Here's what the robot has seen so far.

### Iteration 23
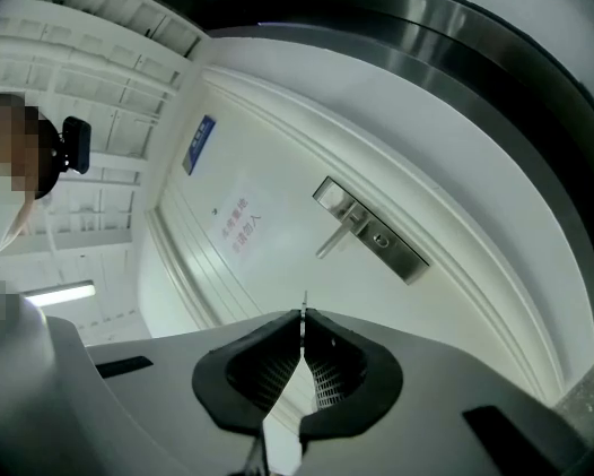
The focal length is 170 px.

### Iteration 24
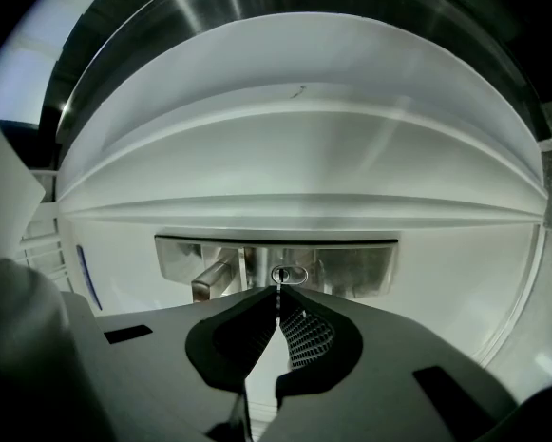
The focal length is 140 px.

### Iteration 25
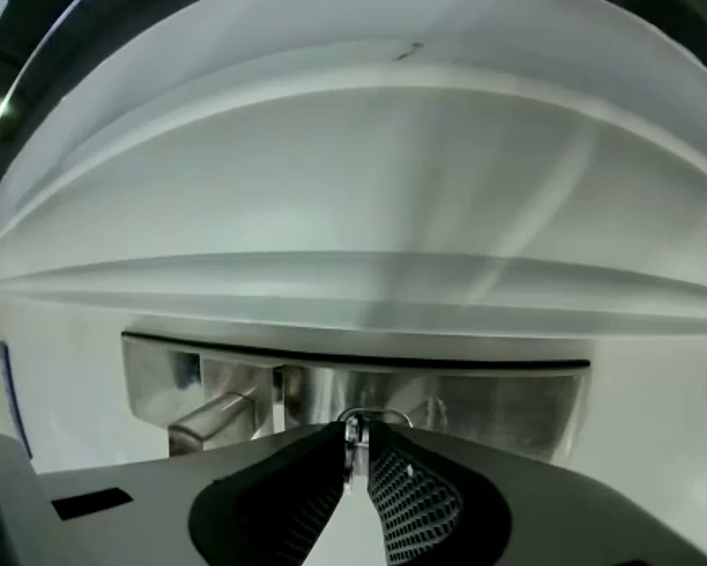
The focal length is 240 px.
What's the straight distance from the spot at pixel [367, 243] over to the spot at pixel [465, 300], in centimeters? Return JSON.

{"result_cm": 4.5}

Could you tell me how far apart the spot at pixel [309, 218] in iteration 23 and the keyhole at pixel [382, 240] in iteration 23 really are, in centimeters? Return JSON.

{"result_cm": 20.0}

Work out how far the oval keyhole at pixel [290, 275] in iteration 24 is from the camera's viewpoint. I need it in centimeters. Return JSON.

{"result_cm": 15.6}

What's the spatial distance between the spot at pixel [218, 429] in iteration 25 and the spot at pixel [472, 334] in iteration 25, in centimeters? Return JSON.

{"result_cm": 12.7}

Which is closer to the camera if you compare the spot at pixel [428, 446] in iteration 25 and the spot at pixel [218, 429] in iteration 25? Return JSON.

{"result": "spot at pixel [428, 446] in iteration 25"}

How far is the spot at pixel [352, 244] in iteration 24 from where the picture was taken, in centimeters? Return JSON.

{"result_cm": 13.9}

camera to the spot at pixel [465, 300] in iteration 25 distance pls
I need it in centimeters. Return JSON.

{"result_cm": 9.5}

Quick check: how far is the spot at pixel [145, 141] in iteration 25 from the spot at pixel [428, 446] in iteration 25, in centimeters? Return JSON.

{"result_cm": 20.3}

